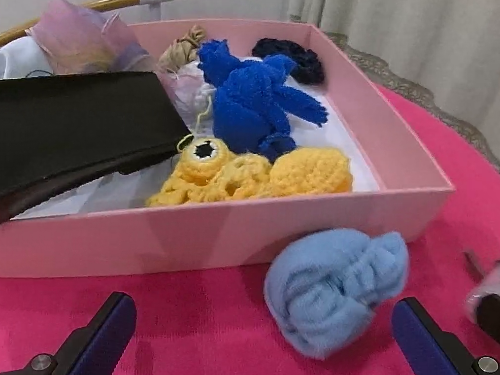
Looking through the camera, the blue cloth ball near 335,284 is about 0.12 metres away.
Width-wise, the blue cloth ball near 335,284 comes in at 0.06 metres.
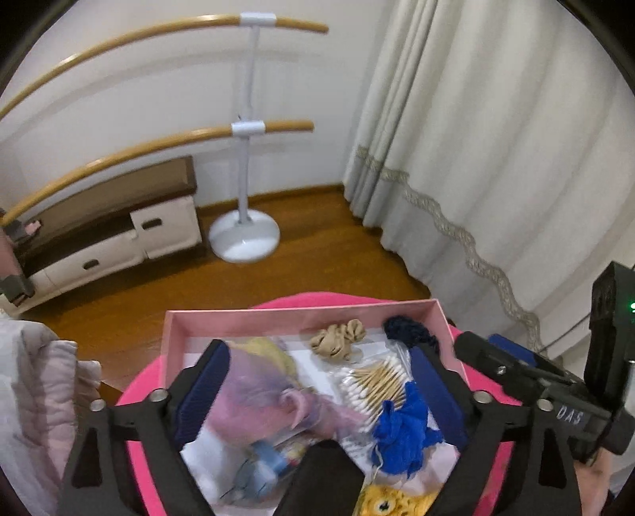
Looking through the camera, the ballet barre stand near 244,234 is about 1.32 metres away.
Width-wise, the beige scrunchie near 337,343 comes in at 0.05 metres.
